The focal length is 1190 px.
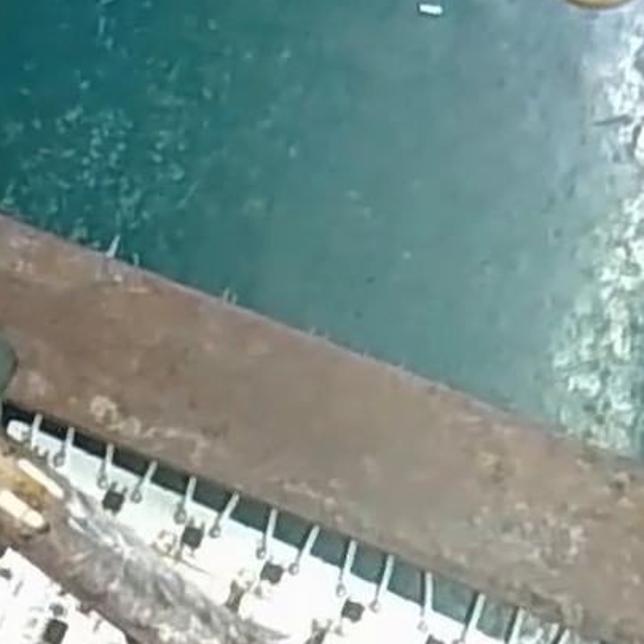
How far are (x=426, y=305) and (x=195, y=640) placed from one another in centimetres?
9.8

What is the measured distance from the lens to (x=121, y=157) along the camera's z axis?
0.260 m

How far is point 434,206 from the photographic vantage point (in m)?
0.266

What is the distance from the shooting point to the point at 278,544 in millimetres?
254

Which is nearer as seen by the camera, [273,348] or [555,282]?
[273,348]

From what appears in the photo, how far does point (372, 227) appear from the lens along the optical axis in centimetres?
26.3

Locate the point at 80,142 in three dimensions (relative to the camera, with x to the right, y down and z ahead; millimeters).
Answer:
(-54, -40, 260)

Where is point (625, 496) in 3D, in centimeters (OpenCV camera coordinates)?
(5.9, 3.3, 24.5)

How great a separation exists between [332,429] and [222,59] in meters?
0.087

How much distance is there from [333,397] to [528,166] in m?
0.071

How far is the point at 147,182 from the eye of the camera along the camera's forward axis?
261 millimetres

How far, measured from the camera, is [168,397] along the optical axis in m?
0.239

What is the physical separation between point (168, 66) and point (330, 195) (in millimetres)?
47

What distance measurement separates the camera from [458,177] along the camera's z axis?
26.7 centimetres

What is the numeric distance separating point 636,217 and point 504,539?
7.8 centimetres

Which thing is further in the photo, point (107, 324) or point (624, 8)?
point (624, 8)

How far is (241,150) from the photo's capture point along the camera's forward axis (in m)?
0.262

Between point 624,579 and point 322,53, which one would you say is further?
point 322,53

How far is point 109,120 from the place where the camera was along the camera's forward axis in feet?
0.857

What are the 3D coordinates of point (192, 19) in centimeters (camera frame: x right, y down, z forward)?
(-2.9, -6.8, 26.4)

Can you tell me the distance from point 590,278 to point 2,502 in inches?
5.75
